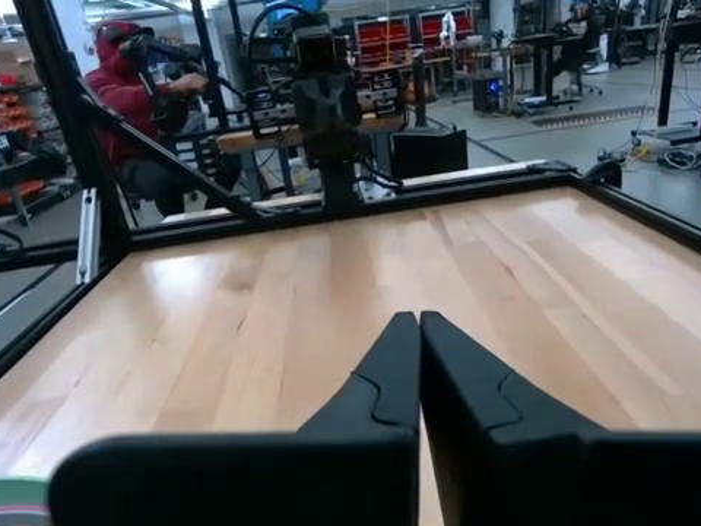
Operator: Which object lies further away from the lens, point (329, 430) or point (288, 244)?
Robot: Point (288, 244)
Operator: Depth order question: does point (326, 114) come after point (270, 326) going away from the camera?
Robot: Yes
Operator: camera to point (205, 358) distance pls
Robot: Roughly 421 mm
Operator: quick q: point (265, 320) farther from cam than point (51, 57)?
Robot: No
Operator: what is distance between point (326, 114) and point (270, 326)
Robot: Roughly 257 mm
